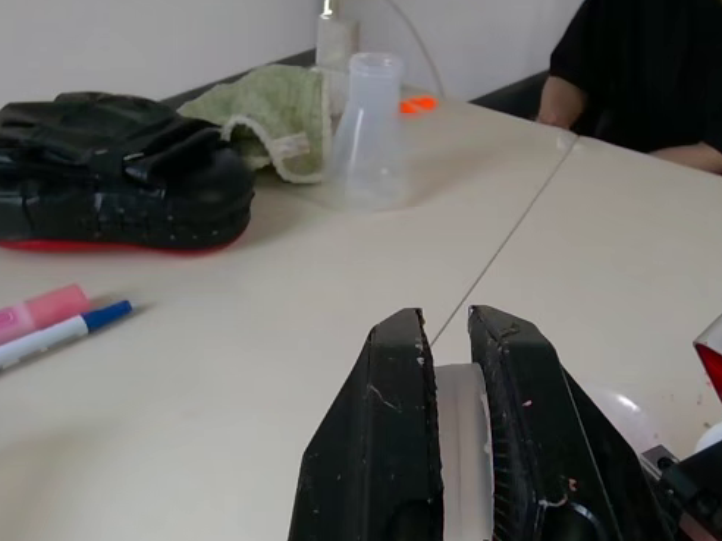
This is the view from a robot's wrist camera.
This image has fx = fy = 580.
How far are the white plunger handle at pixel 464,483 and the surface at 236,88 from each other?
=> 23.3 inches
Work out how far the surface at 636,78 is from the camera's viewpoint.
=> 39.1 inches
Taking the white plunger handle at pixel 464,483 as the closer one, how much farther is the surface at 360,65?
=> 16.9 inches
